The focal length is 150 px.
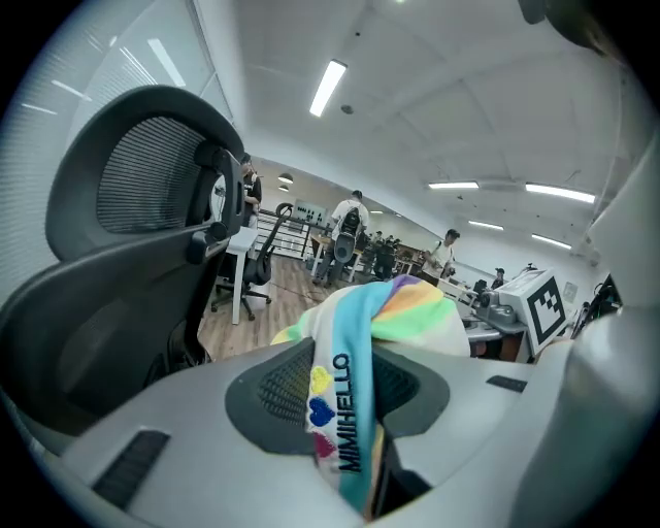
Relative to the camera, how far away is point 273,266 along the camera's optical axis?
289.3 centimetres

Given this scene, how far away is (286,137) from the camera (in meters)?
2.852

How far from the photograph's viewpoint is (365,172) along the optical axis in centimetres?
373.8

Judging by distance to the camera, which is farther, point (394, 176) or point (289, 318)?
point (394, 176)

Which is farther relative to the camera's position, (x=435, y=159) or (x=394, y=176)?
(x=394, y=176)

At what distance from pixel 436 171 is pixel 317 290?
4559 millimetres

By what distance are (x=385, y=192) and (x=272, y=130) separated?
3.281 meters

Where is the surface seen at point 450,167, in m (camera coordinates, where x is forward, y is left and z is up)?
(3.072, -3.067, 2.473)

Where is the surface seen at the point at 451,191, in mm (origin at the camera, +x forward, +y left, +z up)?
(3893, -3723, 2238)

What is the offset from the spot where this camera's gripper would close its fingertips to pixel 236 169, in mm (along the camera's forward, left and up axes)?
(70, 140, 185)

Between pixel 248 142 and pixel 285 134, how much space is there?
0.832 metres

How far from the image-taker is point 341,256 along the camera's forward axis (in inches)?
101.40

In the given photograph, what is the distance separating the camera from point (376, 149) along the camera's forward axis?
3.561m

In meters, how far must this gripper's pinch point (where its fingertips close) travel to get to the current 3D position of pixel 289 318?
1.645

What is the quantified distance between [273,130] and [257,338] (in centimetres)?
392.3

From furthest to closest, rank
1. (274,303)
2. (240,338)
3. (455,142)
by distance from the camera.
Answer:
(455,142)
(274,303)
(240,338)

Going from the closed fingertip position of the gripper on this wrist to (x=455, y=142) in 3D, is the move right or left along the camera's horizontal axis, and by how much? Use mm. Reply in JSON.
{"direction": "right", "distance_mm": 2574}

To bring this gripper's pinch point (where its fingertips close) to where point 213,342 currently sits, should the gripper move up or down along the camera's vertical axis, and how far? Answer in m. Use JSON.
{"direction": "down", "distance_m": 0.573}

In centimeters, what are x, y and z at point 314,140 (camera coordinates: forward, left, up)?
(306.9, 40.1, 285.0)

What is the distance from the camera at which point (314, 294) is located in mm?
2273

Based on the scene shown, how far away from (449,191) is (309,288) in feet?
16.621

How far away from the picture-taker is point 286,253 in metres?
3.785

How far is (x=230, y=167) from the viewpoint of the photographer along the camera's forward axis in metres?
0.168

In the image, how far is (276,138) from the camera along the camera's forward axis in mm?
2793

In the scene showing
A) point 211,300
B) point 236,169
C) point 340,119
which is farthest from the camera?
point 340,119

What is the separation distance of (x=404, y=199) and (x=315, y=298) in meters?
4.185

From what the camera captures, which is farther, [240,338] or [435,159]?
[435,159]
